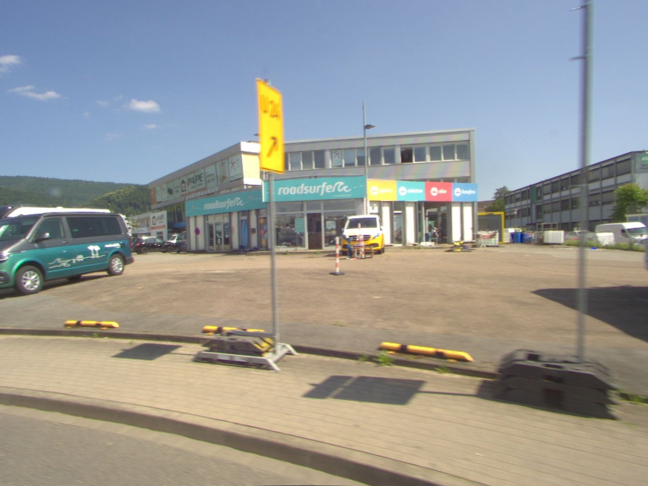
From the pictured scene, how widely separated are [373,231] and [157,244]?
28.3 m

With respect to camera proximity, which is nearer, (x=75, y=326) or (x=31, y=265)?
(x=75, y=326)

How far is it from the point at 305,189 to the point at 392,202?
6449mm

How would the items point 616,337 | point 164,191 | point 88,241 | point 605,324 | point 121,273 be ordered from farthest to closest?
point 164,191 > point 121,273 > point 88,241 > point 605,324 > point 616,337

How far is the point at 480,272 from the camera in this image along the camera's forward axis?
36.1 feet

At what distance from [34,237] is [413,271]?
971 centimetres

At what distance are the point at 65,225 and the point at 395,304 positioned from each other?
902 centimetres

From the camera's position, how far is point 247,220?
2988cm

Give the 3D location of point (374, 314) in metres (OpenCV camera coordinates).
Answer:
(0.79, 1.10, 6.38)

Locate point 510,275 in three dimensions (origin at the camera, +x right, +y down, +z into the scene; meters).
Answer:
(4.66, 0.78, 10.25)

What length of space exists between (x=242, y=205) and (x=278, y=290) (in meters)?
21.4

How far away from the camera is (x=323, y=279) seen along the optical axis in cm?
944

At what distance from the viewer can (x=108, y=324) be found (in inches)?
233

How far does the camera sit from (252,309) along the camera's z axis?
6838 millimetres

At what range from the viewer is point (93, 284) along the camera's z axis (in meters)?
9.95

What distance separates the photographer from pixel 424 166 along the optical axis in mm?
41391

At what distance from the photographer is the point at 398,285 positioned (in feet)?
29.2

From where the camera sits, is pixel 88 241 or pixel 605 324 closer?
pixel 605 324

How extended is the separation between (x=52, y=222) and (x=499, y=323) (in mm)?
11099

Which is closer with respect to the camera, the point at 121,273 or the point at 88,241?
the point at 88,241

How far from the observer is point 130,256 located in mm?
12798

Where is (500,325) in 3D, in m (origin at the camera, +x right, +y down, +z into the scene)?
(2.44, 1.10, 5.66)

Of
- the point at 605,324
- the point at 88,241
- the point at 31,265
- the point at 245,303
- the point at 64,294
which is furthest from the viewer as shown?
the point at 88,241
